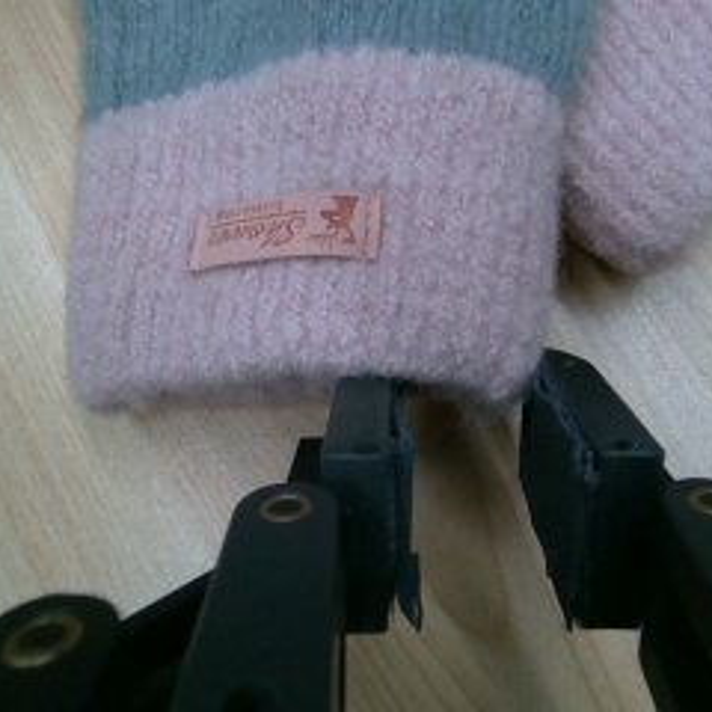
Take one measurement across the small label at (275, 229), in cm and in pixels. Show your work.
Physical span ≈ 3.0 cm
Endpoints: (198, 235), (381, 223)
Apparent span = √((381 - 198)² + (235 - 223)²) = 183 px
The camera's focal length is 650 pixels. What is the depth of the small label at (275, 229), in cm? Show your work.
Distance = focal length × physical span / apparent span = 650 × 3.0 / 183 = 10.7 cm
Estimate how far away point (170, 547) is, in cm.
11.1
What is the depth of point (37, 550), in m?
0.112
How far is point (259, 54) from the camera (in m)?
0.110
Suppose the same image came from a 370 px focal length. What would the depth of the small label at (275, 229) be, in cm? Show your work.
Distance = focal length × physical span / apparent span = 370 × 3.0 / 183 = 6.1 cm
